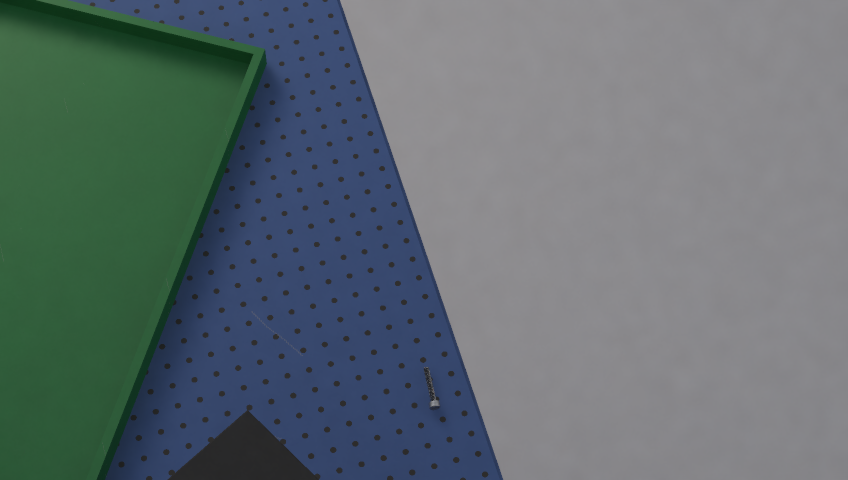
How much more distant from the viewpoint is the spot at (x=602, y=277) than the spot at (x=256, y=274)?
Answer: 86 centimeters.
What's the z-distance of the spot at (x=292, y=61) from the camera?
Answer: 114 centimeters.
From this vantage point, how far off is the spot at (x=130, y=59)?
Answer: 113 centimeters.
